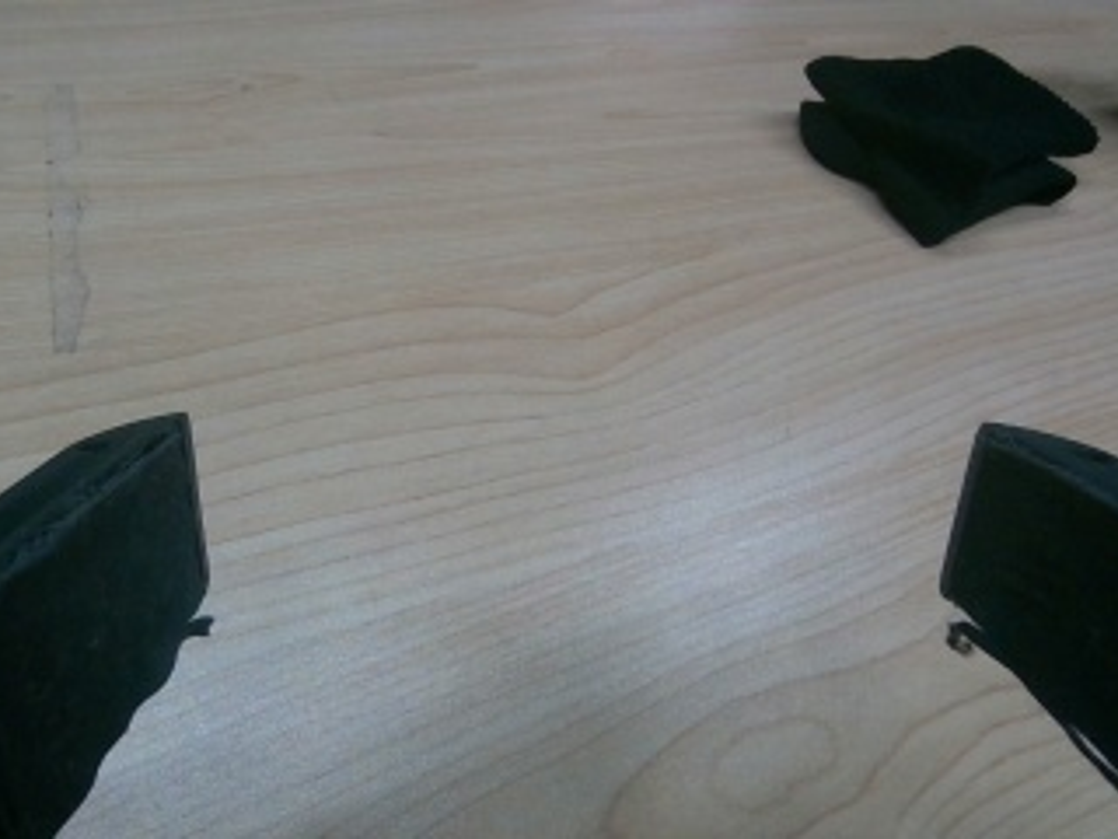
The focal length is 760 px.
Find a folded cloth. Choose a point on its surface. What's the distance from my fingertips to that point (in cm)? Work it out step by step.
Where the fingertips would meet: pixel (568, 470), depth ≈ 11.4 cm
Folded cloth: pixel (952, 138), depth ≈ 25.1 cm
Ahead = object depth - fingertip depth = 25.1 - 11.4 = 13.7 cm
Right of the fingertips ≈ 14.0 cm
Down from the fingertips ≈ -10.2 cm
Distance = √(ahead² + right² + down²) = √(13.7² + 14.0² + (-10.2)²) = 22.1 cm
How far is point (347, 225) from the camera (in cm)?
22.7
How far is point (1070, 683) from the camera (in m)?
0.074
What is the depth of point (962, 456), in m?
0.182
